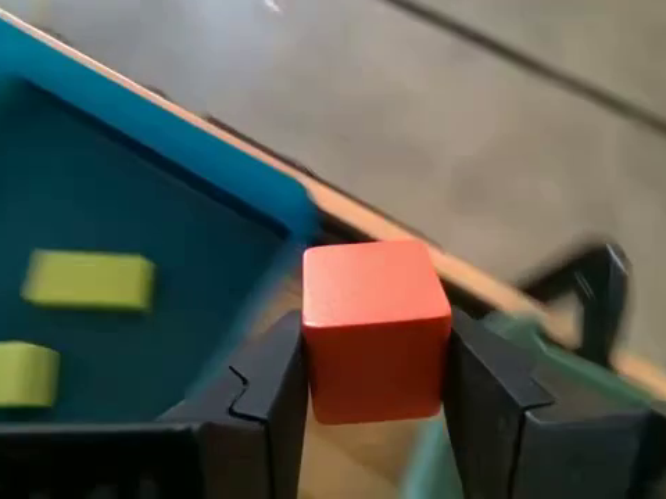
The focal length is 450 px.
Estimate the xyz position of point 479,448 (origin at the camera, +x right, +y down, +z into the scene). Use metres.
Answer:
(0.025, 0.034, 0.076)

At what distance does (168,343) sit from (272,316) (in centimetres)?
6.2

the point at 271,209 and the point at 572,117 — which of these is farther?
the point at 572,117

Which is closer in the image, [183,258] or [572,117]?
[183,258]

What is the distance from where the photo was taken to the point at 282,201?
0.26m

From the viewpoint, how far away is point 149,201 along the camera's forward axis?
0.964 ft

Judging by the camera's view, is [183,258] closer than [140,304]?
No

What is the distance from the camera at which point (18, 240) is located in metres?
0.27

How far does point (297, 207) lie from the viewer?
0.25m

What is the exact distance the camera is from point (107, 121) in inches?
11.71

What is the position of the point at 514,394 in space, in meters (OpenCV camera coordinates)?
(0.026, 0.021, 0.066)

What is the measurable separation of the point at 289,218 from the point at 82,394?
5.99 inches

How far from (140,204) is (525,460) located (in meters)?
0.28

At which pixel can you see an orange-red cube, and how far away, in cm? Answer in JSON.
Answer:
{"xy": [372, 334], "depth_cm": 8.7}

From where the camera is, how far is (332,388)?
9.1cm

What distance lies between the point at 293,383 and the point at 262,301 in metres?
0.20

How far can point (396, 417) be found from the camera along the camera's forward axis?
3.81 inches

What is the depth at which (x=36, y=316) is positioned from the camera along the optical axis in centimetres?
25.8
